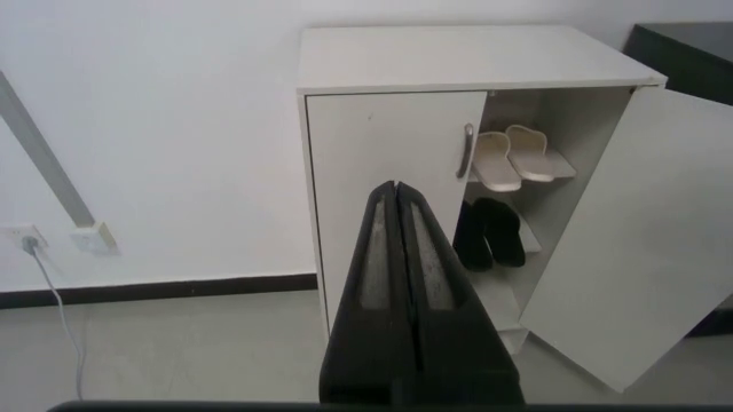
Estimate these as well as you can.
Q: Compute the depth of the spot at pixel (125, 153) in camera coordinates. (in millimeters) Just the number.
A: 896
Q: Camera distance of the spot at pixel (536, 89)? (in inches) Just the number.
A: 35.7
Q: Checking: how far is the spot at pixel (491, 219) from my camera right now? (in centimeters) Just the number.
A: 96.1
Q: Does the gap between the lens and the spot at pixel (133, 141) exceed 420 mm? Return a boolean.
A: True
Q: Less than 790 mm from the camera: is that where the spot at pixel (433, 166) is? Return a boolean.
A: True
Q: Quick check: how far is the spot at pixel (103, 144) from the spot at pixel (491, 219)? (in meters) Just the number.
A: 0.959
